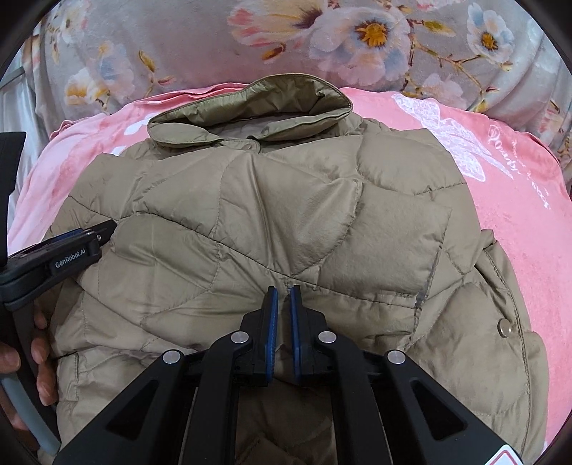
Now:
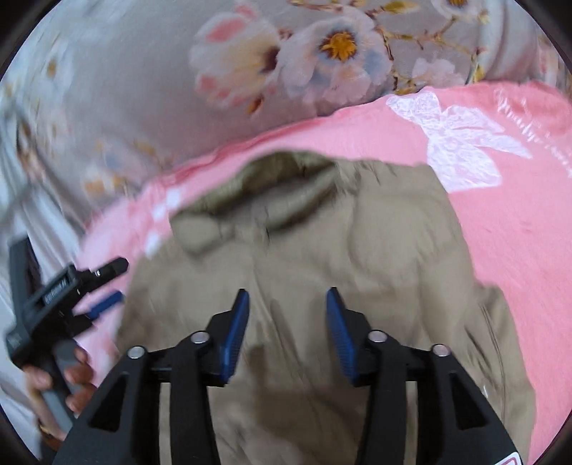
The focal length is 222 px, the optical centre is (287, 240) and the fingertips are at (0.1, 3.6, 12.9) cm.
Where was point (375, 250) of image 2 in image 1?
[386, 171]
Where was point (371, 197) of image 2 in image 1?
[379, 136]
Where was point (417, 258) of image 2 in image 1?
[429, 186]
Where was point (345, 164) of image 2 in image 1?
[353, 113]
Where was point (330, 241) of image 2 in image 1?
[338, 154]
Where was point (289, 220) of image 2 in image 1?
[286, 138]
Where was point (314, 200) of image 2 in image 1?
[319, 126]
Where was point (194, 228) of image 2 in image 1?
[178, 129]
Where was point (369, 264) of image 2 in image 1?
[381, 179]
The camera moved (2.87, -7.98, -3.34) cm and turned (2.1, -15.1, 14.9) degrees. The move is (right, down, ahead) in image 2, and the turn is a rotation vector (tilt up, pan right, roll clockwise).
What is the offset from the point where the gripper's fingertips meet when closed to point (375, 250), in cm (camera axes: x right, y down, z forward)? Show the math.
In image 1: (386, 171)
Lens distortion: too large to triangulate
Estimated depth: about 16.2 cm
Right of the camera: about 6.8 cm
Down from the camera: about 0.8 cm
From the fingertips = (right, down, depth) - fingertips = (6.8, 0.8, 16.2) - (0.1, 3.6, 12.9) = (6.7, -2.8, 3.3) cm
Between the fingers? no
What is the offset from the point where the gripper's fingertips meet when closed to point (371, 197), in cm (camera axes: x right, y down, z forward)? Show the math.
In image 1: (379, 136)
Lens distortion: too large to triangulate
Estimated depth: about 19.6 cm
Right of the camera: about 7.9 cm
Down from the camera: about -4.0 cm
From the fingertips = (right, down, depth) - fingertips = (7.9, -4.0, 19.6) - (0.1, 3.6, 12.9) = (7.8, -7.6, 6.7) cm
Between the fingers? no
